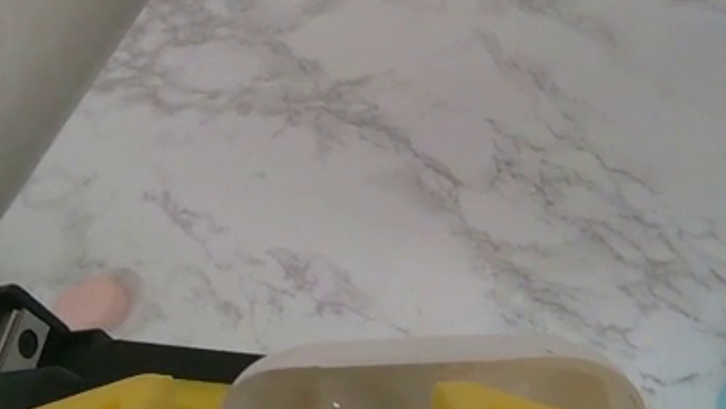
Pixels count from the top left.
The lid located at (x=357, y=394) sideways from the fingers: how far? Measure in millimetres.
7 mm to the right
would 23 mm of forward travel leave the gripper short of the lid located at (x=357, y=394)
(yes/no)
no
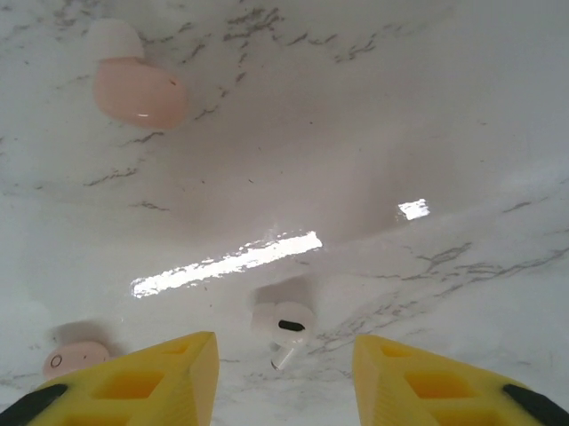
The pink earbud located at (x=138, y=90) sideways from the fingers: how far? Measure in millimetres.
35 mm to the left
would 10 mm of forward travel leave the gripper short of the white stemmed earbud located at (x=284, y=325)
(yes/no)
yes
